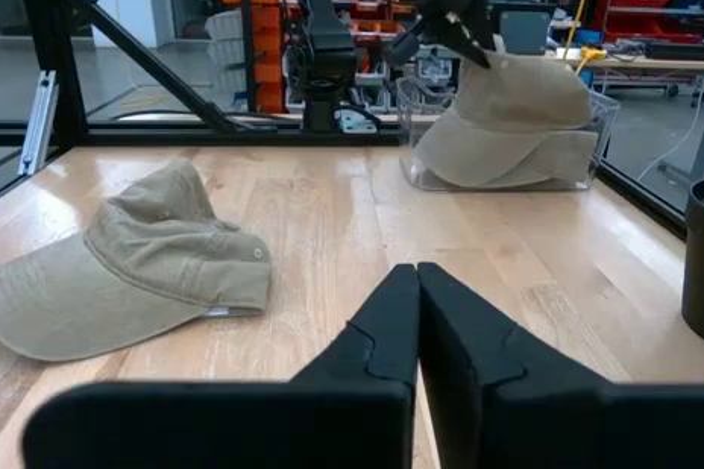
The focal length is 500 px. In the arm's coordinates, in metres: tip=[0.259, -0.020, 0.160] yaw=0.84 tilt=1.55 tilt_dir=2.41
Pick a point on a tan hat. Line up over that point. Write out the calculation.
Tan hat: at (161, 266)
Where the gripper would land: below the image
Offset right in the image ≈ -0.153 m
Offset up in the image ≈ 0.212 m
Image right, in the arm's axes = (cos(yaw), sin(yaw)) = (cos(0.84), sin(0.84)) = (0.667, 0.745)
Image up, in the arm's axes = (-sin(yaw), cos(yaw)) = (-0.745, 0.667)
Move = offset right · image right + offset up · image up = -0.153 · (0.667, 0.745) + 0.212 · (-0.745, 0.667) = (-0.260, 0.027) m
Target = tip + move = (0.259, -0.020) + (-0.260, 0.027) = (-0.001, 0.007) m
Distance to move = √((-0.260)² + 0.027²) = 0.261 m
Lined up before moving (within 0.02 m)? 0.261 ≥ 0.02, so no
